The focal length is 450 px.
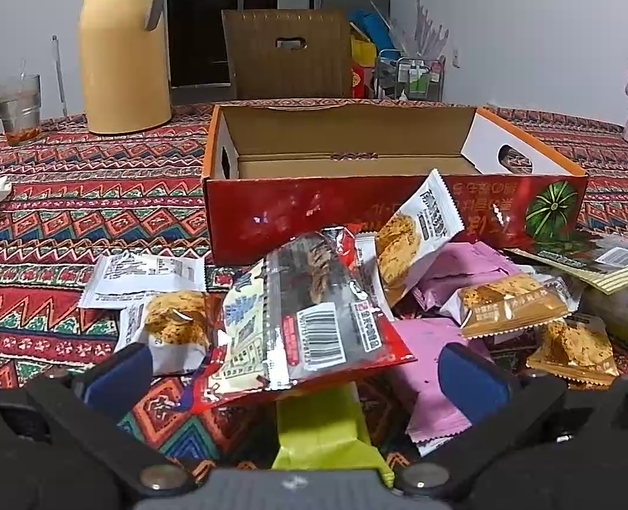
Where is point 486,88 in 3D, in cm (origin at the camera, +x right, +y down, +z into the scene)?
(72.1, -68.2, 167.7)

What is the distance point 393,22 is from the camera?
2.76 metres

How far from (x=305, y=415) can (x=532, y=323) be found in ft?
0.42

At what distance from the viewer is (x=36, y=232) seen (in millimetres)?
364

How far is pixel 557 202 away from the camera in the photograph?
0.35 metres

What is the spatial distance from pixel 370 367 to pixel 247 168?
1.203 feet

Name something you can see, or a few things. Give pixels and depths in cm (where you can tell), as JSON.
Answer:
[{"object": "open red cardboard box", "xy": [382, 214], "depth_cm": 32.5}, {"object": "lime packet", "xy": [322, 427], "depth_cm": 18.6}, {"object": "glass", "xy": [18, 108]}, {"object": "yellow thermos", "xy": [122, 41], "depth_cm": 55.3}, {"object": "red barcode packet", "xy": [305, 322], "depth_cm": 19.9}]

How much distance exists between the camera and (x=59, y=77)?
237.7cm

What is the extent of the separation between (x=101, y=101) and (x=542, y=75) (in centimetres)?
133.6

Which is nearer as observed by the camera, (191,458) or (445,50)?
(191,458)

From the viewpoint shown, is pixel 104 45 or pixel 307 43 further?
pixel 307 43

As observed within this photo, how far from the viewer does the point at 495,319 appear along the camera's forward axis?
0.736 ft

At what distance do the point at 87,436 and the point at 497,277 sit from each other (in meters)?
0.28

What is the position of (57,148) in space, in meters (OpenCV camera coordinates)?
(-0.378, -0.154, 0.571)

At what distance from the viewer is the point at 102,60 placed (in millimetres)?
562

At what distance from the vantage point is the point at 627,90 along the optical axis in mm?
717

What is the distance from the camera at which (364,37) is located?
2.62m

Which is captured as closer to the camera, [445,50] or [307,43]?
[307,43]
